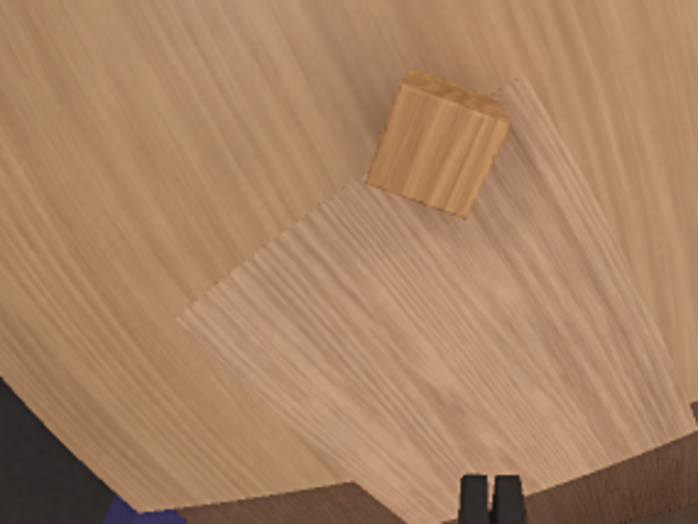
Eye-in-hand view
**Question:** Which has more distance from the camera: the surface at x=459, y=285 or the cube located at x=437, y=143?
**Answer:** The surface at x=459, y=285.

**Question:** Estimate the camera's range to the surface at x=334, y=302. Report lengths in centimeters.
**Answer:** 27.6 cm from the camera.

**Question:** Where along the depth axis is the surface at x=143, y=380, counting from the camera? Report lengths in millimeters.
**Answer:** Its depth is about 343 mm.

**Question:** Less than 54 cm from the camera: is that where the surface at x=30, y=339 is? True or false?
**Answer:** true

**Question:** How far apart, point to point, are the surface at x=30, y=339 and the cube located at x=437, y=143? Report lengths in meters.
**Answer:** Roughly 0.340 m.

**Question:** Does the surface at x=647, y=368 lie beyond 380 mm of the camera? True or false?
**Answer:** false

